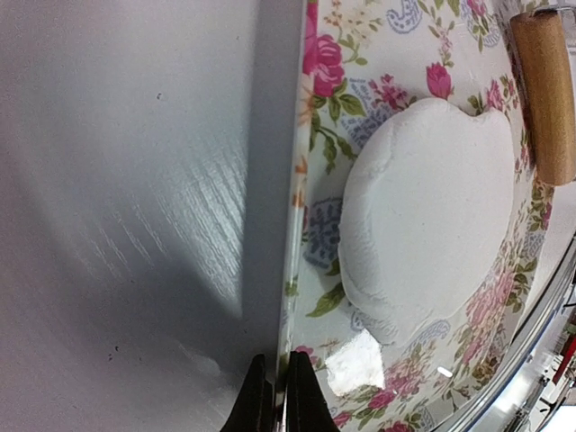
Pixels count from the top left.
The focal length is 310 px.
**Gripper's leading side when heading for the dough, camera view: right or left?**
right

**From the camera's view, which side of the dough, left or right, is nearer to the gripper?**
left

